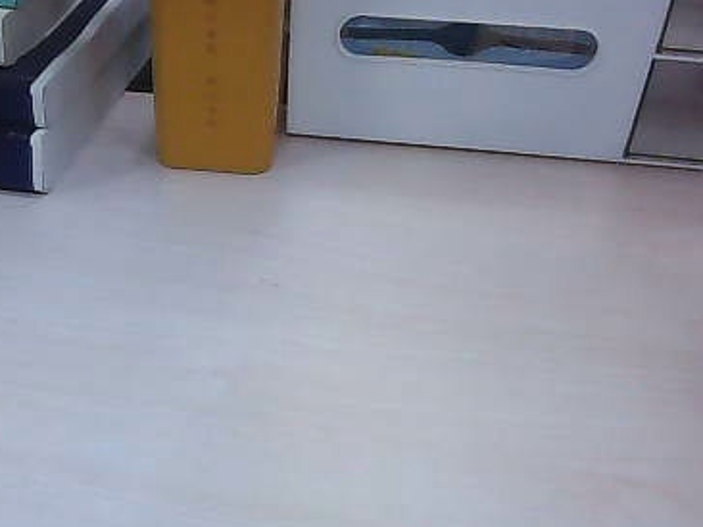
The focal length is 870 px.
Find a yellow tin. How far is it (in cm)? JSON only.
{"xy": [218, 4], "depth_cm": 39.1}
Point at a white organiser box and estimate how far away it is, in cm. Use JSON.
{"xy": [525, 4], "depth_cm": 40.7}
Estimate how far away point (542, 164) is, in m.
0.447
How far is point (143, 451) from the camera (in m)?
0.285
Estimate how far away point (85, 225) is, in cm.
39.7
